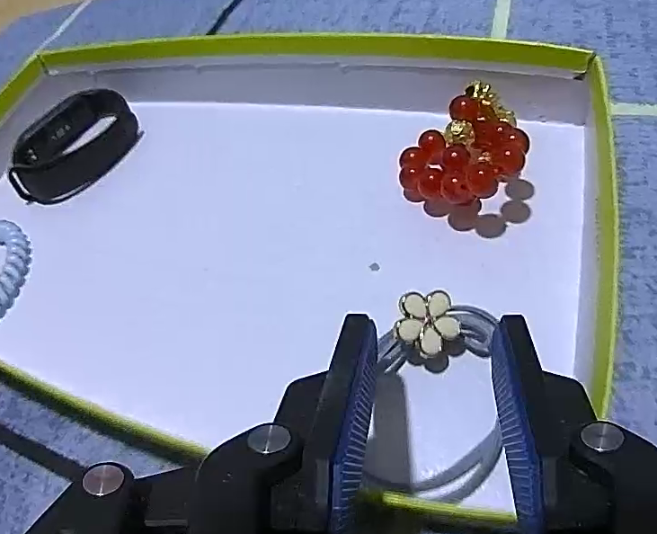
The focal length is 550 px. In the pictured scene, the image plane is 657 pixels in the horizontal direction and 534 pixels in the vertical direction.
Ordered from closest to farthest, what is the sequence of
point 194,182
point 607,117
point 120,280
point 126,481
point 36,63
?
1. point 126,481
2. point 607,117
3. point 120,280
4. point 194,182
5. point 36,63

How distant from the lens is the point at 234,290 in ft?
0.58

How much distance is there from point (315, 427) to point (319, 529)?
2.1 centimetres

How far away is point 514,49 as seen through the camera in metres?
0.17

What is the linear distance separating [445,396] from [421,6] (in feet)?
0.65

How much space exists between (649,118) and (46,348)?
0.24m

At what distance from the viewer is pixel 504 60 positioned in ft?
0.58

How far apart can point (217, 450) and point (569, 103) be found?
16.5 cm

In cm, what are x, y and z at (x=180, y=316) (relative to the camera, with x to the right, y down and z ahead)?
(-4.8, 1.7, 17.5)

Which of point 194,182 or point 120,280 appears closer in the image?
point 120,280

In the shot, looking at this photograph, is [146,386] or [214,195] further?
[214,195]

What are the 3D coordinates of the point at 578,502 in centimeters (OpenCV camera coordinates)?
(3.3, 3.4, 6.7)

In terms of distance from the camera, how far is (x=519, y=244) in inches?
6.37

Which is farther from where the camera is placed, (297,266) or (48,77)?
(48,77)

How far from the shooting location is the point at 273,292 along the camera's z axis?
0.17 m

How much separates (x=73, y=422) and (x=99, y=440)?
1.3 centimetres

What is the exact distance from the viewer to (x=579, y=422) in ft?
0.27

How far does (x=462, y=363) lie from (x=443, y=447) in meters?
0.02

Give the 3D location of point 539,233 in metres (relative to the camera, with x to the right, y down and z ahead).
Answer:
(0.065, -0.010, 0.163)

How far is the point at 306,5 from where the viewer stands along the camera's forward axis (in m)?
0.27

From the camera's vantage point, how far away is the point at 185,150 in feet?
0.74

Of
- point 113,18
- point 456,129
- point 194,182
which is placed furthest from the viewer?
point 113,18

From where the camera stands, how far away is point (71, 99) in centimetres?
24.3
